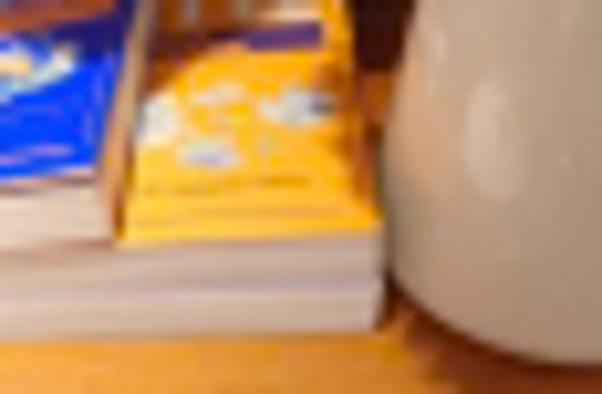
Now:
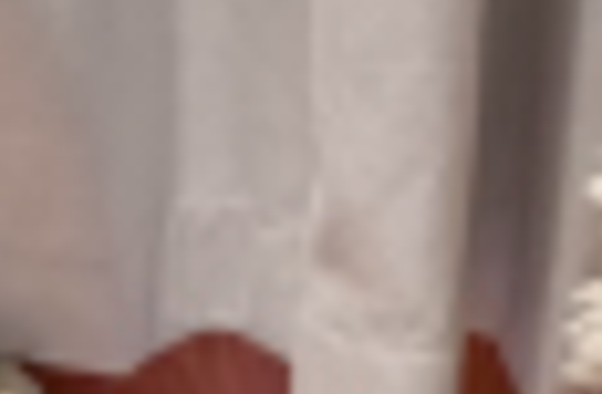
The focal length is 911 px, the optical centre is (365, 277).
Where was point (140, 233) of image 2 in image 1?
out of view
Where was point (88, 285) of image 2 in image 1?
out of view
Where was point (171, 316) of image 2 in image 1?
out of view
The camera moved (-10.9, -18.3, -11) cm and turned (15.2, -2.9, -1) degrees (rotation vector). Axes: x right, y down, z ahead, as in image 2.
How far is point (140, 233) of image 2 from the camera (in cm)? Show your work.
Same point in image 1: out of view, so can't triangulate
Estimated depth: about 41.3 cm
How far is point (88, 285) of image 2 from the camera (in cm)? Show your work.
Same point in image 1: out of view, so can't triangulate
Estimated depth: about 39.9 cm
